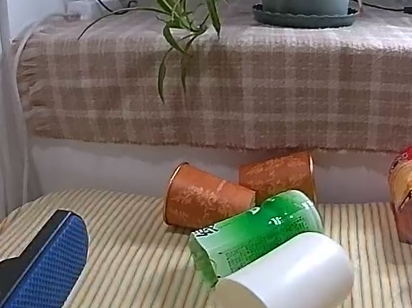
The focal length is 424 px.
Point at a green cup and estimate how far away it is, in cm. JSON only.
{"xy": [255, 240], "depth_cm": 34.7}
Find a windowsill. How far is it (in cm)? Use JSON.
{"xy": [327, 89], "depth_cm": 46.6}
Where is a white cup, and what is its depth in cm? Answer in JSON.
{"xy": [287, 303], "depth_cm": 26.5}
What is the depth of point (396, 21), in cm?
60.5
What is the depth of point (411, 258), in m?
0.386
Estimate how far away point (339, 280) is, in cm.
30.0
